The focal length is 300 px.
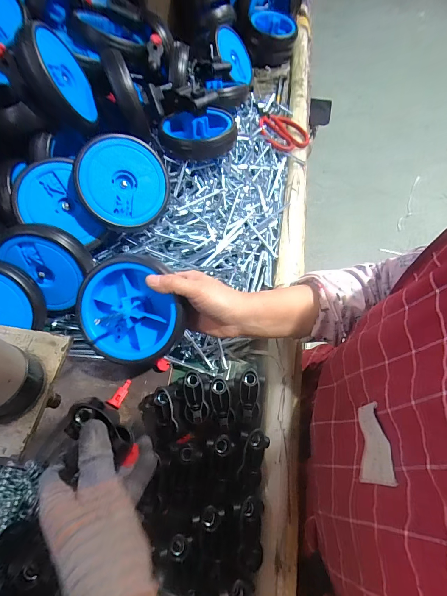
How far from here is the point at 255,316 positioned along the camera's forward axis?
34.8 centimetres

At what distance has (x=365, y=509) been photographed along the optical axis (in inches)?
9.64

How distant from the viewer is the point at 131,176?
0.440 metres

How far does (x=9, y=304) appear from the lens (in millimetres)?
407

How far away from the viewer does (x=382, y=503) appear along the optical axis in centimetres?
23.3

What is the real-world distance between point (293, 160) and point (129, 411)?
0.534 m

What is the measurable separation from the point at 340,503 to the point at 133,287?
0.313 meters

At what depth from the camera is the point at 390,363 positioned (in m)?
0.264

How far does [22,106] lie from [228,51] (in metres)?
0.519

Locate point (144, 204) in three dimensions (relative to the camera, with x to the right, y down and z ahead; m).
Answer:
(-0.116, -0.138, 0.448)

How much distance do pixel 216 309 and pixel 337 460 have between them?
19.5cm

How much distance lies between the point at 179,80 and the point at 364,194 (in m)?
1.283

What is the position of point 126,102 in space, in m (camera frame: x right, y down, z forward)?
(-0.155, -0.312, 0.484)

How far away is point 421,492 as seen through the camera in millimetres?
207

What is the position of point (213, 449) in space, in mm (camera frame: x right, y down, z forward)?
(-12, 170, 338)

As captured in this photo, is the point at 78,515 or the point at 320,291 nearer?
the point at 78,515

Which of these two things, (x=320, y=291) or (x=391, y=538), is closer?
(x=391, y=538)

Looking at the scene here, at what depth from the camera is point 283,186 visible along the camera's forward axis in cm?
58.9

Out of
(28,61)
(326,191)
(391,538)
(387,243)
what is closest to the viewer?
(391,538)

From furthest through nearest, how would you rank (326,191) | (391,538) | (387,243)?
(326,191) → (387,243) → (391,538)

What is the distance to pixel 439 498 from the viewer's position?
7.59 inches

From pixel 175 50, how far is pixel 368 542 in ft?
2.487

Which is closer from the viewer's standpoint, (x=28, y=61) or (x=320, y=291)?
(x=320, y=291)
